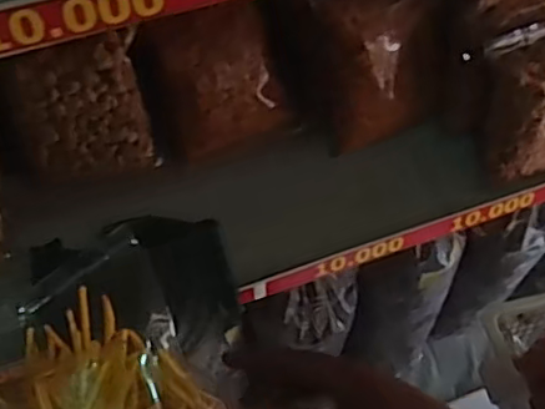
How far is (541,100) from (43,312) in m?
0.45

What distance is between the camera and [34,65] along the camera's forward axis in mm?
648

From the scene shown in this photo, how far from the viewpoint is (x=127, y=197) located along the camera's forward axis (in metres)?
0.77

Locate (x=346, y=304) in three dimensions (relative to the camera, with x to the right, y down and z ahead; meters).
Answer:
(0.097, 0.133, 0.994)

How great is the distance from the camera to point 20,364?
48.1 centimetres

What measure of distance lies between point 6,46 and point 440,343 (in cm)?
115.6

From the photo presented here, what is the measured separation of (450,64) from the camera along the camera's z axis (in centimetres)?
73.0

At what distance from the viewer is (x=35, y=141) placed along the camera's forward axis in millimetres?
692

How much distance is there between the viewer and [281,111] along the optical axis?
2.485 ft

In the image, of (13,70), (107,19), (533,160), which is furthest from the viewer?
(533,160)

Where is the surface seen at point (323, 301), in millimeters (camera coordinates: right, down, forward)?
(67, 126, 984)

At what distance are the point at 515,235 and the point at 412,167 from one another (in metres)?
0.35

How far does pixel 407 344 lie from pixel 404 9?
642 mm

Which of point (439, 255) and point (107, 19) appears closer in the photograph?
point (107, 19)

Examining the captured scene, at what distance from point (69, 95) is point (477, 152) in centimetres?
37.8

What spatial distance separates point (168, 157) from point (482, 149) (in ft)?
1.00

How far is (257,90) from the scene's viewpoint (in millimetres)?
746

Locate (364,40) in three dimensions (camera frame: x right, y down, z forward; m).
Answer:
(0.083, -0.146, 0.700)

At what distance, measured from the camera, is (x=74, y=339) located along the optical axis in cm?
48.0

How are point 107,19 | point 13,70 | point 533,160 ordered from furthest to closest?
1. point 533,160
2. point 13,70
3. point 107,19

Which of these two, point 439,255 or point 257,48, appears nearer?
point 257,48

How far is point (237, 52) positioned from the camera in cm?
72.9

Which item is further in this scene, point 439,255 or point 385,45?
point 439,255
